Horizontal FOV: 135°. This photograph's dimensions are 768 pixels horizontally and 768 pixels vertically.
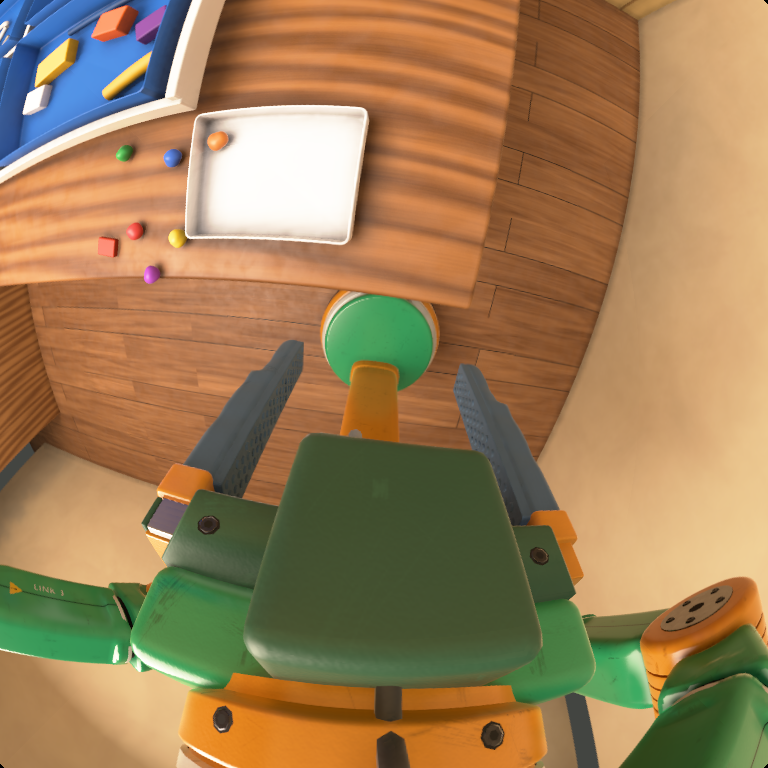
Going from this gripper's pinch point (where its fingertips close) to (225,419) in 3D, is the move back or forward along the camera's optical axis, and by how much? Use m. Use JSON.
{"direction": "back", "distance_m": 0.071}

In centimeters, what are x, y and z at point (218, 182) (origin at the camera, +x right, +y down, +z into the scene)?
(-21.8, -26.5, 33.2)

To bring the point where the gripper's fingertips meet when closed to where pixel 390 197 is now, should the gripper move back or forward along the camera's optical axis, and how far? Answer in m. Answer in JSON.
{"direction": "forward", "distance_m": 0.184}

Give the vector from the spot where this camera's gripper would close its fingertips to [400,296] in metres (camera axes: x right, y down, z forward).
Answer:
(0.023, -0.106, 0.248)

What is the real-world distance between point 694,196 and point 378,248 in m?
1.092

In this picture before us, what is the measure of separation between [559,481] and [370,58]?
157.1 cm

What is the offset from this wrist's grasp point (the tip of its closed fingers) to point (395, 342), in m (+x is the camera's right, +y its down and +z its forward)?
(0.038, -0.122, 0.854)

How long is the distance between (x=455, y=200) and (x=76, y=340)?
6.512ft

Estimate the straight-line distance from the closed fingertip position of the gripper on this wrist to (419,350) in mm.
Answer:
879

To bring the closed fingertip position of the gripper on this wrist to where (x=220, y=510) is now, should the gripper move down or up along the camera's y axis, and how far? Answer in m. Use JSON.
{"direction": "down", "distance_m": 0.035}

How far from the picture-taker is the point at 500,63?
0.823 ft

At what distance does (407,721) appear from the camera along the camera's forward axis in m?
0.022

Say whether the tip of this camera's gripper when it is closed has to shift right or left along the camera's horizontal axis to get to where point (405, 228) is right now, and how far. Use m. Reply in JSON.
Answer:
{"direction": "right", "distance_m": 0.028}

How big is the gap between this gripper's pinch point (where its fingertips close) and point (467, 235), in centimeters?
29.2

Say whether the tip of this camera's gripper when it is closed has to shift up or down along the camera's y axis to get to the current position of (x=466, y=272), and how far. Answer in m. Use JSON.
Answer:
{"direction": "up", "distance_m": 0.136}

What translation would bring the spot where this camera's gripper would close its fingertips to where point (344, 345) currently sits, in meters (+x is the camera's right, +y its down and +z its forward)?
(-0.125, -0.114, 0.861)

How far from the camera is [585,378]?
4.004 ft

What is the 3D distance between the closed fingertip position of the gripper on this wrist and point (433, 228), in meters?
0.281

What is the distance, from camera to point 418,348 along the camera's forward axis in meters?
1.031

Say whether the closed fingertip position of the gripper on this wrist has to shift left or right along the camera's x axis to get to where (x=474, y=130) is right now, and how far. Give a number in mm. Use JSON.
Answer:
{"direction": "right", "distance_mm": 113}
